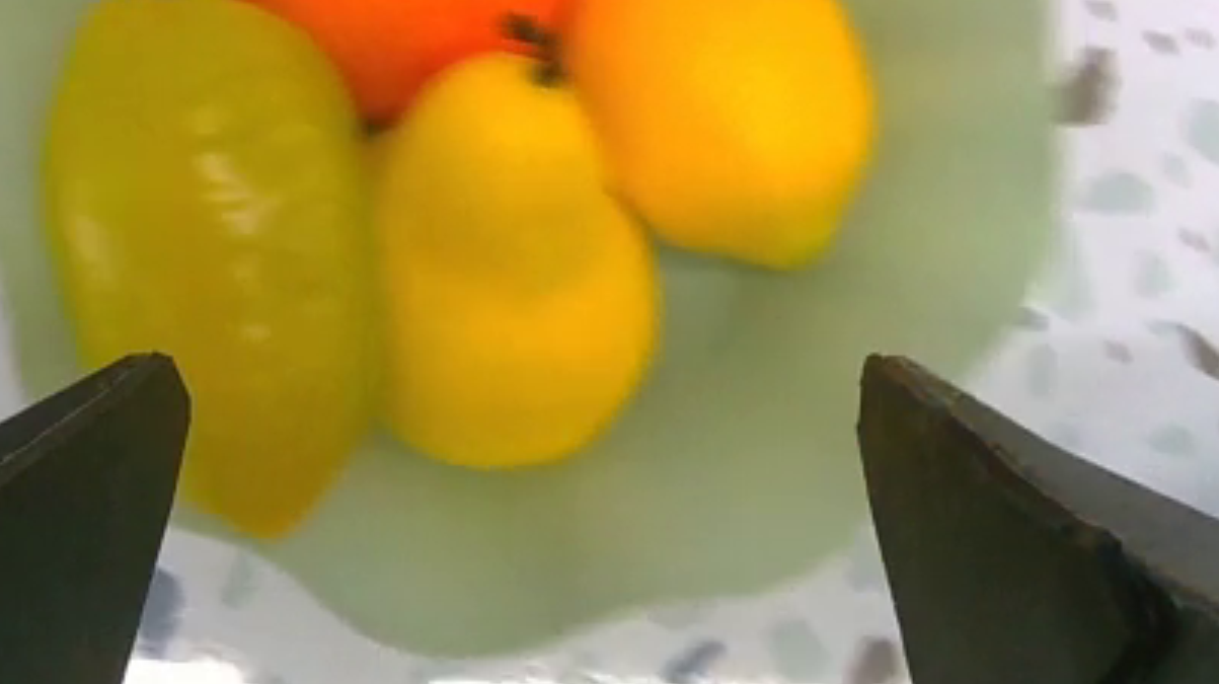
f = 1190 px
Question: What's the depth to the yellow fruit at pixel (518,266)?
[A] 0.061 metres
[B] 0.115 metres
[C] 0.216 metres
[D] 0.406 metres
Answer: [C] 0.216 metres

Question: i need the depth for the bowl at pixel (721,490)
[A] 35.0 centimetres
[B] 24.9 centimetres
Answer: [B] 24.9 centimetres

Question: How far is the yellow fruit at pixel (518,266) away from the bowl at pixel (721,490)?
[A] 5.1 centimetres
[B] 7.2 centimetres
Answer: [B] 7.2 centimetres

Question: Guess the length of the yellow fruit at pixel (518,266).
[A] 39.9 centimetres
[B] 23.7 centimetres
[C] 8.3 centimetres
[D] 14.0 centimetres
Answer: [C] 8.3 centimetres

